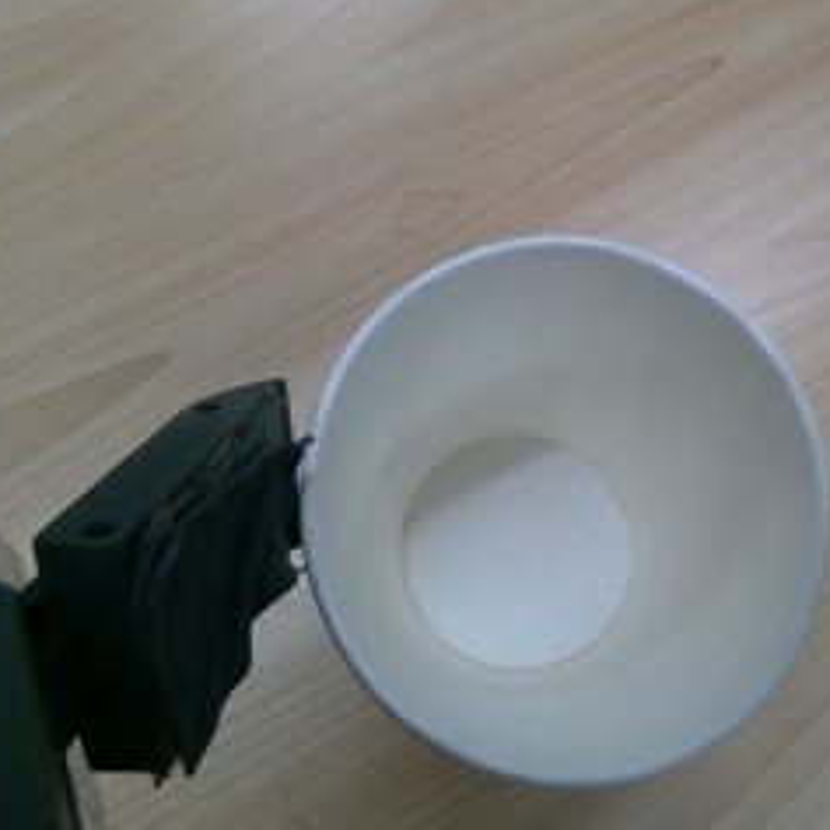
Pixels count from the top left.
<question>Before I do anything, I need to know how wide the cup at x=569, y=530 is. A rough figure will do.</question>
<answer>roughly 68 mm</answer>
